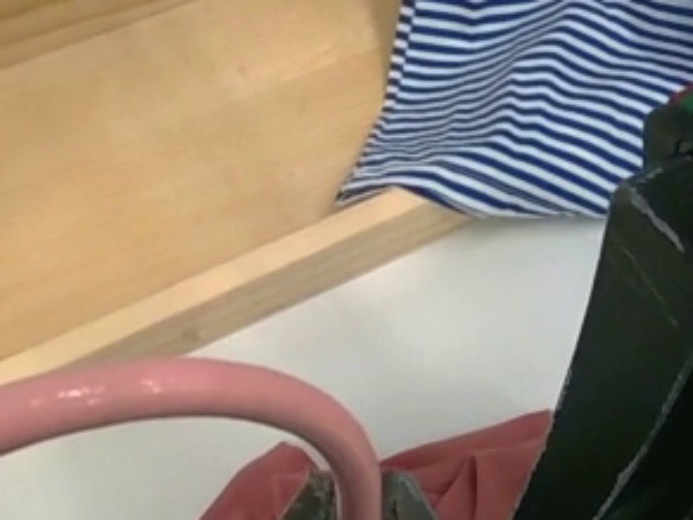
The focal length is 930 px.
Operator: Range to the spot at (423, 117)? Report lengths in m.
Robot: Estimated at 0.567 m.
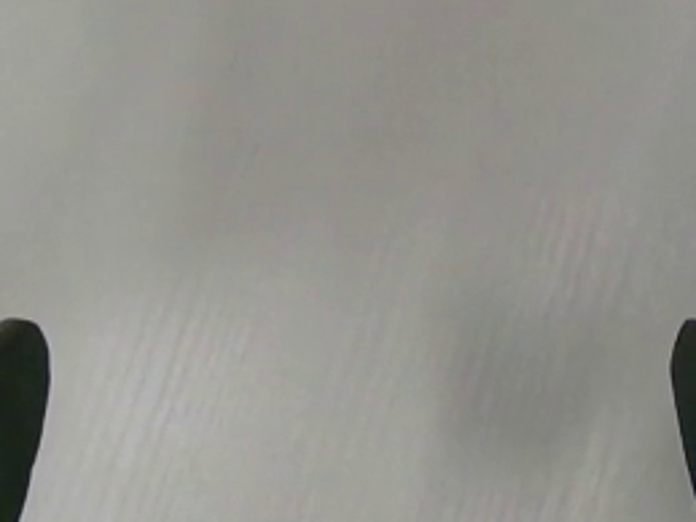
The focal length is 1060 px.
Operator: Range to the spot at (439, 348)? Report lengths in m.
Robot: Estimated at 0.269 m.
